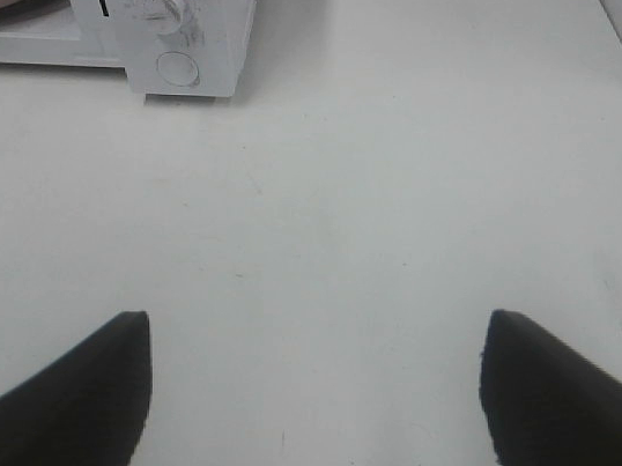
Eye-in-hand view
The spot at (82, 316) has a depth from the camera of 40.4 centimetres.
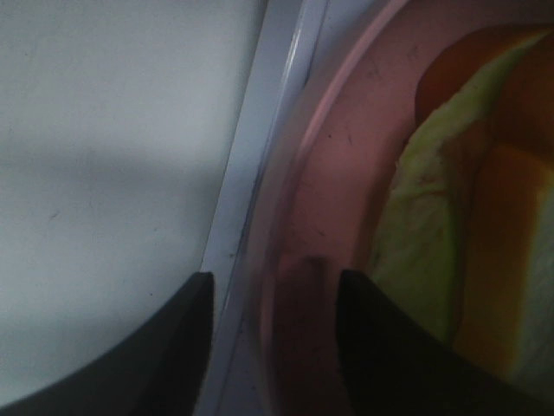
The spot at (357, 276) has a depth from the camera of 11.3 centimetres.
